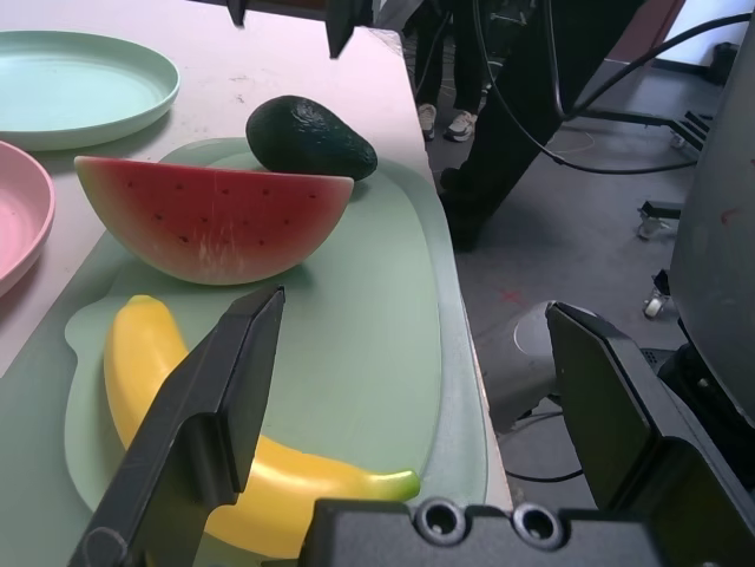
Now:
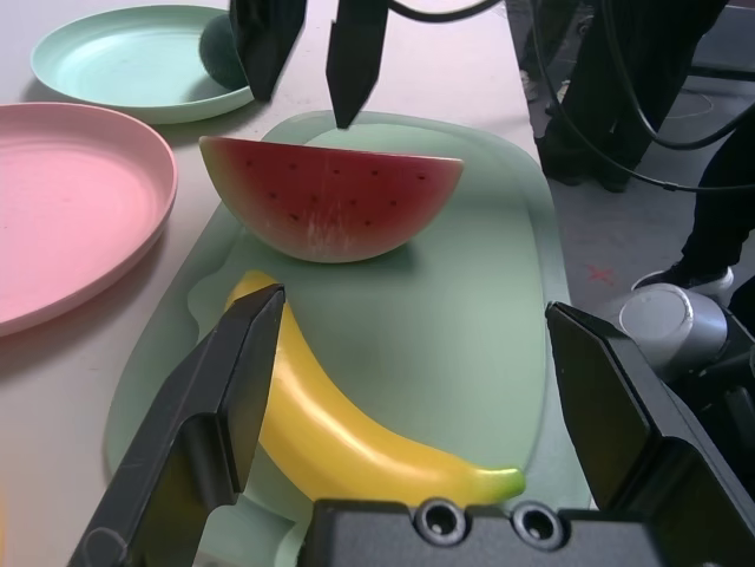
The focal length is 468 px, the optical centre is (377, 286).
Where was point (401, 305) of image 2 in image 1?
[299, 322]
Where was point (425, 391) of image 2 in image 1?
[323, 405]
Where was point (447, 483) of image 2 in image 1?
[338, 490]
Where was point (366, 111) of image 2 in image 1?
hidden
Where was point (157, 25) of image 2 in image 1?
[38, 49]
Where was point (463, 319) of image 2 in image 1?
[360, 332]
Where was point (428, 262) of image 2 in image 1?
[327, 280]
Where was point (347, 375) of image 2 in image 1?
hidden
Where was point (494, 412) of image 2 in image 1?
[392, 420]
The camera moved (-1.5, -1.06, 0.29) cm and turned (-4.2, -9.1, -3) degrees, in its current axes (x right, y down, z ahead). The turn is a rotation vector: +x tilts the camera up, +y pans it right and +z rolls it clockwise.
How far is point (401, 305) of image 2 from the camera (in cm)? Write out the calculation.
Same point in image 1: (299, 322)
Lens distortion: small
Corrected for the turn = (299, 322) rotated by (4.2, 9.1, 3) degrees = (373, 285)
Parallax in x = 373 − 401 = -28 px
Pixels from centre = 373 − 377 = -4 px
Depth = (focal length × move right − pixels from centre × move ahead) / parallax = (468 × (-1.5) − (-4) × 0.29) / (-28) = (-702 − (-1.16)) / (-28) = -700.84 / (-28) = 25.0 cm
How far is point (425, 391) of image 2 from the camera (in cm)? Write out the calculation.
Same point in image 1: (323, 405)
Lens distortion: small
Corrected for the turn = (323, 405) rotated by (4.2, 9.1, 3) degrees = (393, 367)
Parallax in x = 393 − 425 = -32 px
Pixels from centre = 393 − 377 = 16 px
Depth = (focal length × move right − pixels from centre × move ahead) / parallax = (468 × (-1.5) − 16 × 0.29) / (-32) = (-702 − 4.64) / (-32) = -706.64 / (-32) = 22.1 cm
